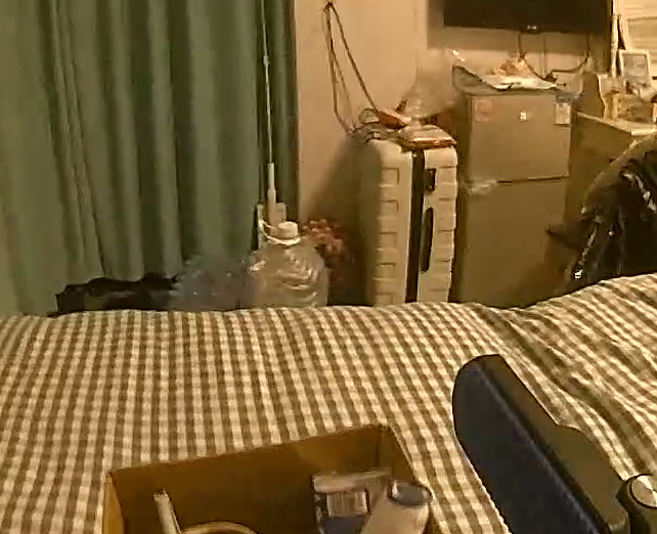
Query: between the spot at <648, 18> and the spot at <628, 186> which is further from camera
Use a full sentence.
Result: When the spot at <648, 18> and the spot at <628, 186> are compared by camera distance, the farther is the spot at <648, 18>.
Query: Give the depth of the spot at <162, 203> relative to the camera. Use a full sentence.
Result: The estimated depth of the spot at <162, 203> from the camera is 7.7 ft.
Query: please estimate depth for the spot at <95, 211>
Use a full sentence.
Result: The estimated depth of the spot at <95, 211> from the camera is 7.6 ft.
